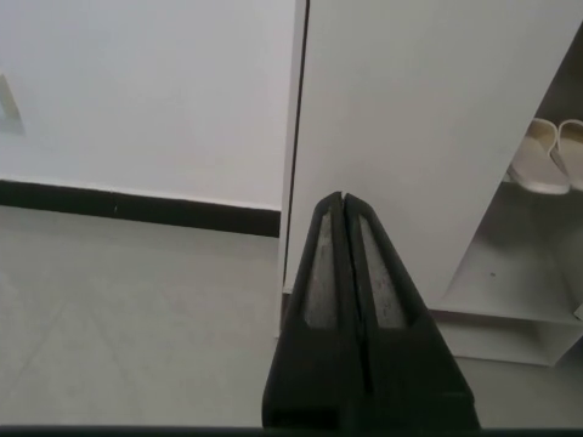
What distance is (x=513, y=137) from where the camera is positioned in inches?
15.24

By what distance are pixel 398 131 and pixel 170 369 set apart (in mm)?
482

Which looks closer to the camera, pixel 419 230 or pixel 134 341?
pixel 419 230

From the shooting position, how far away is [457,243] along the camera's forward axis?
18.95 inches

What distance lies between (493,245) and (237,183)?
1.550ft

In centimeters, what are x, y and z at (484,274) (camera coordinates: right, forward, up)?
(30.9, 62.5, -9.0)

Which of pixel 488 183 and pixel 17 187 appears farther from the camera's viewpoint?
pixel 17 187

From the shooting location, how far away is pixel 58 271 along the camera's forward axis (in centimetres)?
74.2

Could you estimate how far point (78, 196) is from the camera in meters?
0.812

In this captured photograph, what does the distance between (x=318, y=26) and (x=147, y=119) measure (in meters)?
0.458

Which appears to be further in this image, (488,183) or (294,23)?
(488,183)

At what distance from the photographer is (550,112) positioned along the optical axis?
0.614m

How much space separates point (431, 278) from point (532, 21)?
317mm

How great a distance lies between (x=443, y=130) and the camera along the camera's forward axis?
1.272 feet

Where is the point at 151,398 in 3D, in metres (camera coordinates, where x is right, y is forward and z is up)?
(-0.201, 0.584, -0.260)

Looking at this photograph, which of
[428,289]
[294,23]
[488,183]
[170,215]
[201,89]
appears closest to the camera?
[294,23]

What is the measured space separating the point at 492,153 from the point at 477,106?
5.9 cm

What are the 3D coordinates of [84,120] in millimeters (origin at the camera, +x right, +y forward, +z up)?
(-359, 718, 170)

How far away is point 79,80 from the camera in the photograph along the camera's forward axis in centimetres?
67.2

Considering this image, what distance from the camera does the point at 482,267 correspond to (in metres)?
0.635

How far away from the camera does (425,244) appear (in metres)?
0.486

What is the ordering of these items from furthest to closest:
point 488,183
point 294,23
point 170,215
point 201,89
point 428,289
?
point 170,215, point 201,89, point 428,289, point 488,183, point 294,23

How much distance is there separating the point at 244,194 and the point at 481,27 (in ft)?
1.731
